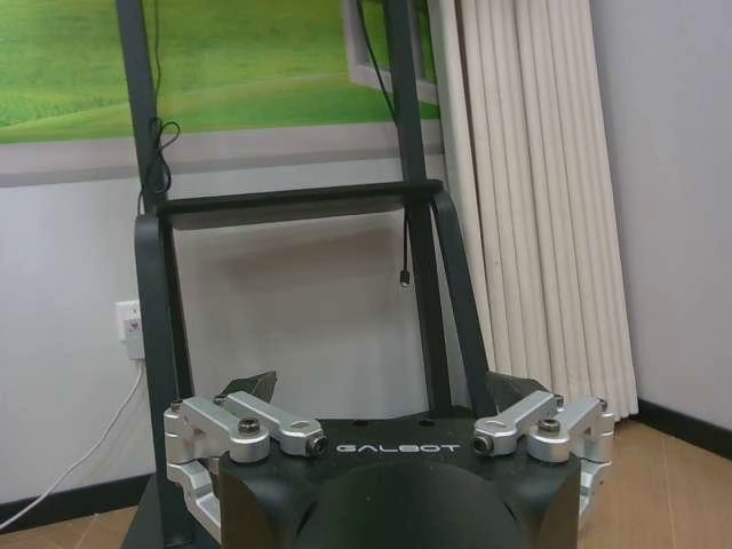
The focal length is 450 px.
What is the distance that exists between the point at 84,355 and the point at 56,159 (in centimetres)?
40.1

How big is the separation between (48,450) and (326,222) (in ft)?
2.445

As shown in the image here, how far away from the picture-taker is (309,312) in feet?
3.335

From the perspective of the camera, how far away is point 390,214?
105.4cm

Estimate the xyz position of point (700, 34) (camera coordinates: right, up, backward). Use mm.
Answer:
(625, 449, -817)

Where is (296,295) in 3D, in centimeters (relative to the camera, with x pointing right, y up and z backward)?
(-14.5, -3.9, -100.9)

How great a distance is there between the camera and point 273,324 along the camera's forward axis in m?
0.999

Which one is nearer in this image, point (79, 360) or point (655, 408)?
point (79, 360)

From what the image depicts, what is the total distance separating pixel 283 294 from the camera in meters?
1.002

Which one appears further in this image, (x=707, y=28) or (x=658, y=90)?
(x=658, y=90)

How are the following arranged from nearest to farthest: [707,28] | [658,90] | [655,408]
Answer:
[707,28] → [658,90] → [655,408]

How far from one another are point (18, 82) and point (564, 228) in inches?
45.76

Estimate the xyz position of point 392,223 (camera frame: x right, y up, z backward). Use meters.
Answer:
(0.075, 0.129, -1.055)

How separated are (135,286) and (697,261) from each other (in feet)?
3.743

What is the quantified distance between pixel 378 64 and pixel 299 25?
19.5cm

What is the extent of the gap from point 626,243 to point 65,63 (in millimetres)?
1267

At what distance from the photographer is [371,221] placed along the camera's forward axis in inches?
41.07

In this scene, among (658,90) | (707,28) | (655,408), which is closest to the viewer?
(707,28)

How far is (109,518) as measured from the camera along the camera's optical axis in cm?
89.9

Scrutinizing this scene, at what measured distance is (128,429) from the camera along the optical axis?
937mm

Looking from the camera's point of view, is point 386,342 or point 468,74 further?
point 386,342

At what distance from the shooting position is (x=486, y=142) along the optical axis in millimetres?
940

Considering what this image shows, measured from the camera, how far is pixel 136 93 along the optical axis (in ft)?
2.603
